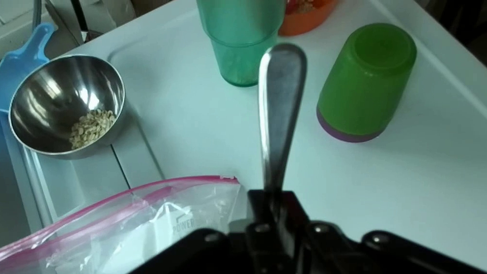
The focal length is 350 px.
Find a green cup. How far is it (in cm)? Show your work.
Location: (366, 81)
Endpoints: (340, 139), (393, 25)
Span in pixels = sqrt((393 - 340)**2 + (139 - 25)**2) = 126 px
Physical span ~ 11.5 cm
Depth = focal length * physical span / span in pixels = 350 * 11.5 / 126 = 31.9 cm
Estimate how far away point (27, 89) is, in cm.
38.1
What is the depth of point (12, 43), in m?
0.602
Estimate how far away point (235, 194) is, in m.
0.351
